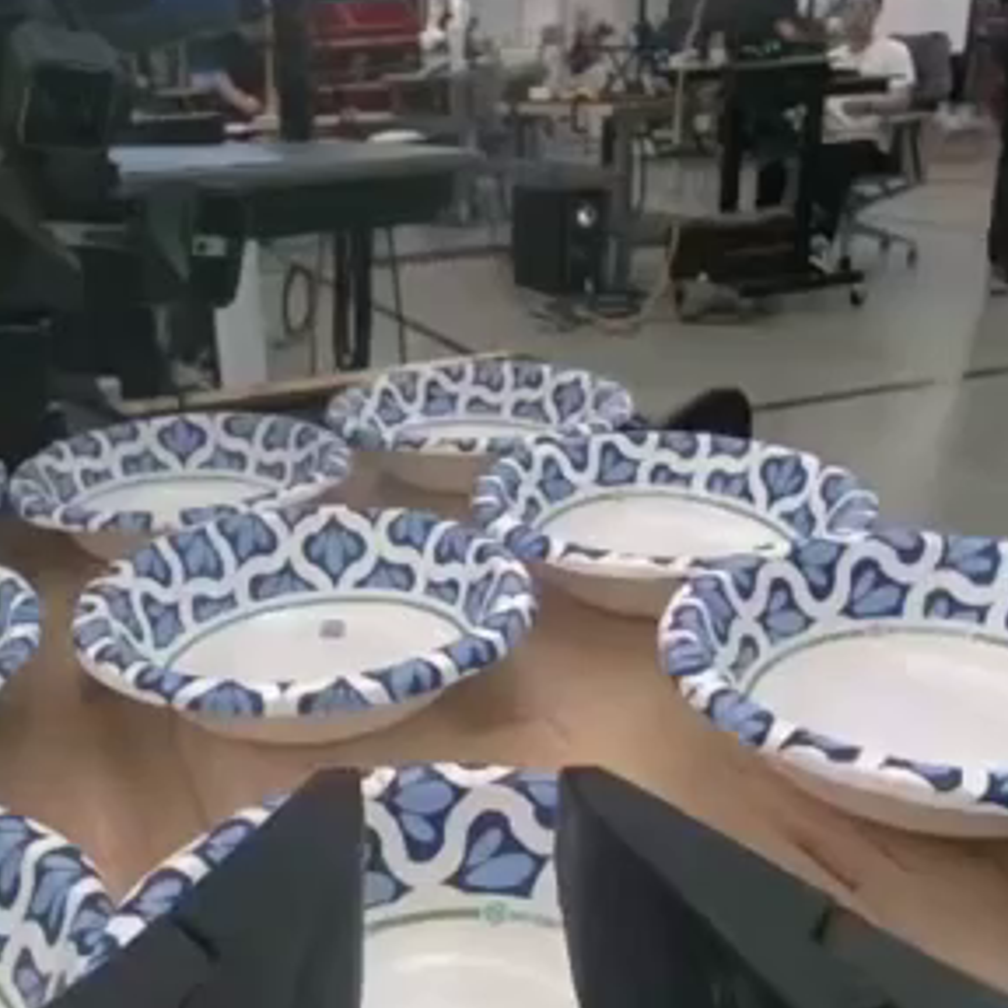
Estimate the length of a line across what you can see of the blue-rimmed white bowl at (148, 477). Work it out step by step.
Real size: about 17.7 cm
Edge pixels: (23, 517), (326, 431)
Apparent size = sqrt((326 - 23)^2 + (517 - 431)^2) = 315 px
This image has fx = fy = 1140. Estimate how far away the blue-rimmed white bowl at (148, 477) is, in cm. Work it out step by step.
Depth = focal length * real size / apparent size = 1140 * 17.7 / 315 = 64.1 cm
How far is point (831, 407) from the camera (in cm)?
308.7
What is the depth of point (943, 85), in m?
3.92
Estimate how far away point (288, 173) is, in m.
0.61
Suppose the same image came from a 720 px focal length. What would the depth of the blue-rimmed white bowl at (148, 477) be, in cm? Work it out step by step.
Depth = focal length * real size / apparent size = 720 * 17.7 / 315 = 40.5 cm
